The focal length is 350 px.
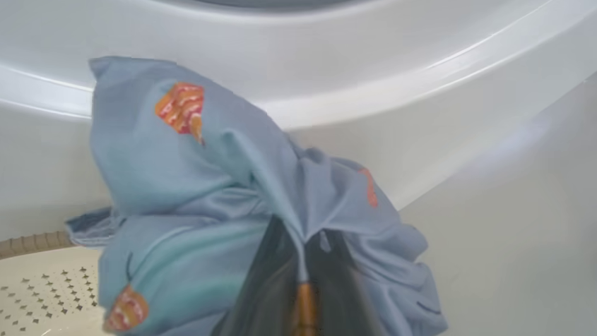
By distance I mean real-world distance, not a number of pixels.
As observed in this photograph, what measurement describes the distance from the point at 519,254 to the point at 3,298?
2.451ft

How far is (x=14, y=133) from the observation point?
17.7 centimetres

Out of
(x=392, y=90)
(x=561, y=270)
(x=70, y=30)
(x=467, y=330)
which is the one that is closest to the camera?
(x=70, y=30)

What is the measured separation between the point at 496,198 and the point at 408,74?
60.3 cm

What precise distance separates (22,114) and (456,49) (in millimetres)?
249

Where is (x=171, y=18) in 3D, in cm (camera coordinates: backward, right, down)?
(-15.9, -6.0, -7.0)

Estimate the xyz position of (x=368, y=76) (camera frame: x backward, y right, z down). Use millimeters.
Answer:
(-223, 46, -60)

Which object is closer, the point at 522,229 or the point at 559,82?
the point at 559,82

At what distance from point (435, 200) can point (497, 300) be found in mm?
187

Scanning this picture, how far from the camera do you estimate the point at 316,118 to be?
0.23 m

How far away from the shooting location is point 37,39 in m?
0.15

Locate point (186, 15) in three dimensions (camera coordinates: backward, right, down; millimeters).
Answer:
(-160, -53, -72)

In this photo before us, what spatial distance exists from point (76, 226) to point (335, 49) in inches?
8.81

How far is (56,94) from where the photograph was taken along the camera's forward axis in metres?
0.18

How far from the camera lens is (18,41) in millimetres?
149

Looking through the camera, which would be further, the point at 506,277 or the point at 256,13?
the point at 506,277

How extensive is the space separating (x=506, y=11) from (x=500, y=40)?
18 millimetres

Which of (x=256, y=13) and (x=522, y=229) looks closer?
(x=256, y=13)

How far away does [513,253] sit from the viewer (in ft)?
2.11

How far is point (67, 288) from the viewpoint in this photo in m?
0.28

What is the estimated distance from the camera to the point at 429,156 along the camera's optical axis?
1.035 ft

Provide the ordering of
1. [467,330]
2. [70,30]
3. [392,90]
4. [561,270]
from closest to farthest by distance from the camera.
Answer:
[70,30]
[392,90]
[467,330]
[561,270]

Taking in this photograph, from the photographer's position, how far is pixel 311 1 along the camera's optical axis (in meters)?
0.17
